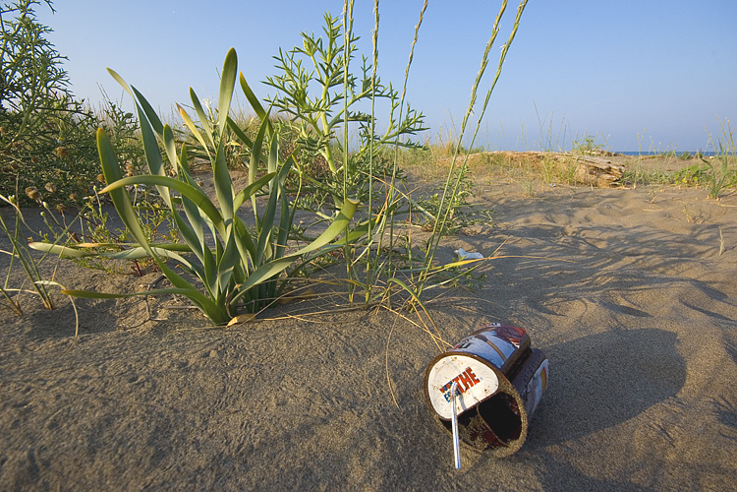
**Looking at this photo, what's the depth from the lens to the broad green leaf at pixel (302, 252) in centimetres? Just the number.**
56.6

